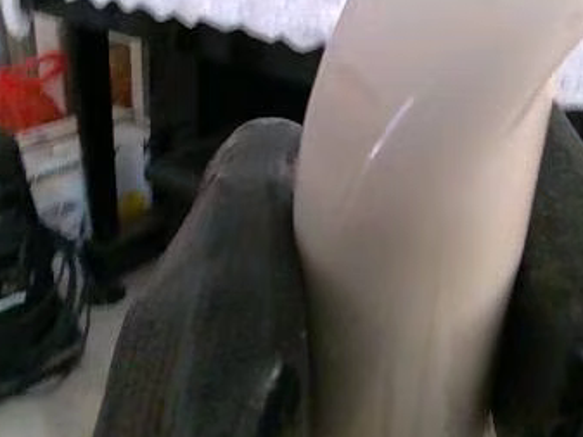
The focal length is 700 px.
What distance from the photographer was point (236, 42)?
34.16 inches

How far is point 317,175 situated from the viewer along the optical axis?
0.203 feet

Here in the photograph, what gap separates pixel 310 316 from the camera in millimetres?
70

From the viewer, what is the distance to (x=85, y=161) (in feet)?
4.081

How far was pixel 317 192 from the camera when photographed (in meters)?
0.062

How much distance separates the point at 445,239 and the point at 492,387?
21mm

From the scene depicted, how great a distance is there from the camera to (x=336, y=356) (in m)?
0.070

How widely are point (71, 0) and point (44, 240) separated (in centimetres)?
36.3

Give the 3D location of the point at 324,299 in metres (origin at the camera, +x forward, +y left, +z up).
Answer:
(0.067, -0.003, -0.007)

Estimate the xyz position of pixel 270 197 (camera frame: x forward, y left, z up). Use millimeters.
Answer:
(69, 2, 2)

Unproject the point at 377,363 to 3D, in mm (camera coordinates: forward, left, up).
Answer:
(68, -8, -13)

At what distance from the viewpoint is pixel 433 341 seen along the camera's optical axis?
2.62 inches

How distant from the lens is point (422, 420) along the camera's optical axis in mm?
72

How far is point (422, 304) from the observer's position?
6.4 centimetres
